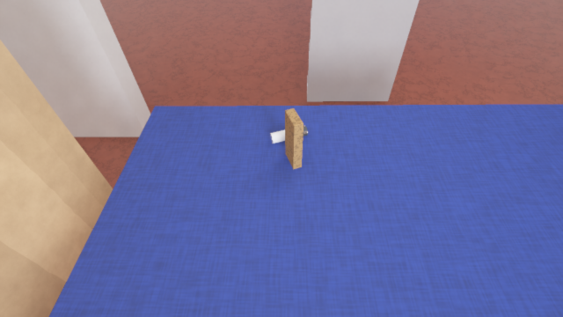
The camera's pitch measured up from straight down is 42°.
